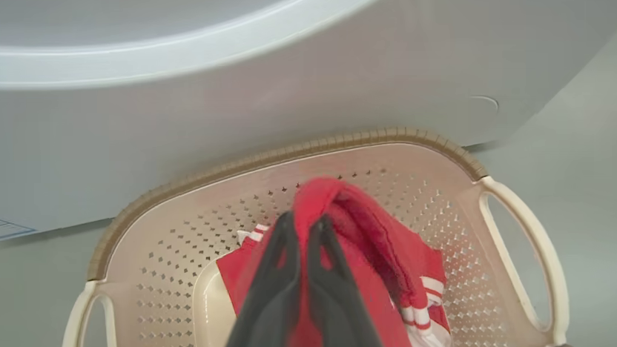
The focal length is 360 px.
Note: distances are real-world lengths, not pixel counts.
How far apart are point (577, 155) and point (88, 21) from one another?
0.535m

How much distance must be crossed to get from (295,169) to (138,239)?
12.6 cm

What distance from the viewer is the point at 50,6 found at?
14.5 cm

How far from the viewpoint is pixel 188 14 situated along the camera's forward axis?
168 mm

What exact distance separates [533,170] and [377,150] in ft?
0.905

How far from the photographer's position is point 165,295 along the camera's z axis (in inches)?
11.12

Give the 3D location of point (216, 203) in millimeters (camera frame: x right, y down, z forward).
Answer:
(-73, 24, 287)

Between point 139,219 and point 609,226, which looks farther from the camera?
point 609,226

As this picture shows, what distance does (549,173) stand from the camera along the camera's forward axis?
44.3cm

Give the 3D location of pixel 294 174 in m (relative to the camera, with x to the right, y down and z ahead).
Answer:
(-0.010, 0.001, 0.287)

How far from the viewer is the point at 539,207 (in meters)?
0.423

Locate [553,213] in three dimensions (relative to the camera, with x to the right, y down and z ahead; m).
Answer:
(0.288, 0.048, 0.424)

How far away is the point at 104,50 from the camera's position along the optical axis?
17.7 cm

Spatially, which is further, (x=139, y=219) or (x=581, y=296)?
(x=581, y=296)

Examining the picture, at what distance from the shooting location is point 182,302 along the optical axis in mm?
300

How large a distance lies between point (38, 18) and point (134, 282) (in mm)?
180

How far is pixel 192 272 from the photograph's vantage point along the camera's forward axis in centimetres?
31.3

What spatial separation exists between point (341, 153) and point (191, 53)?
12.8 cm

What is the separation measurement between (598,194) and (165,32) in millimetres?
516

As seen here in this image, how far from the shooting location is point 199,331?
0.306 metres
